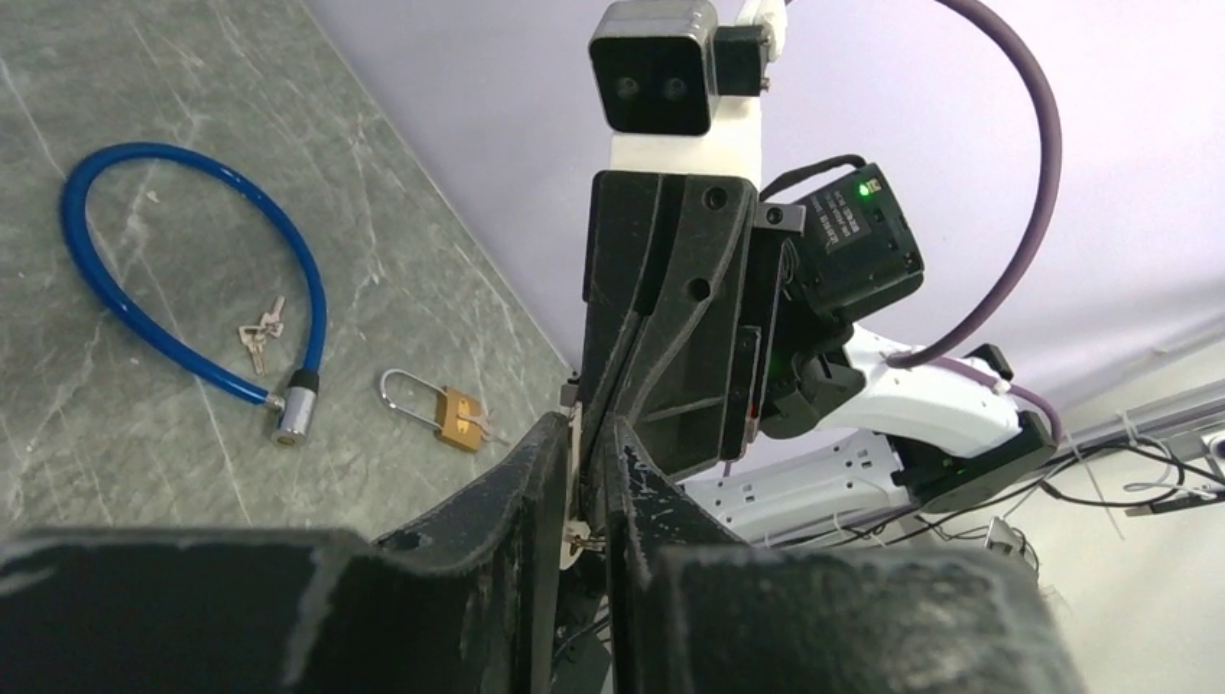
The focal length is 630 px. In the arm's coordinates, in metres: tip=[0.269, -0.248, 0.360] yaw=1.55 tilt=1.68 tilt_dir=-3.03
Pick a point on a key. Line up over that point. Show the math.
Key: pixel (269, 321)
Where the gripper would land: below the image
Gap right in the image ≈ -0.021 m
Gap up in the image ≈ 0.287 m
Image right, in the arm's axes = (cos(yaw), sin(yaw)) = (cos(1.55), sin(1.55)) = (0.021, 1.000)
Image up, in the arm's axes = (-sin(yaw), cos(yaw)) = (-1.000, 0.021)
Move = gap right * image right + gap up * image up = -0.021 * (0.021, 1.000) + 0.287 * (-1.000, 0.021) = (-0.287, -0.015) m
Target = tip + move = (0.269, -0.248) + (-0.287, -0.015) = (-0.018, -0.263) m
Distance to move = sqrt((-0.287)^2 + (-0.015)^2) = 0.287 m
Lined up before the move (within 0.02 m)? 0.287 >= 0.02, so no
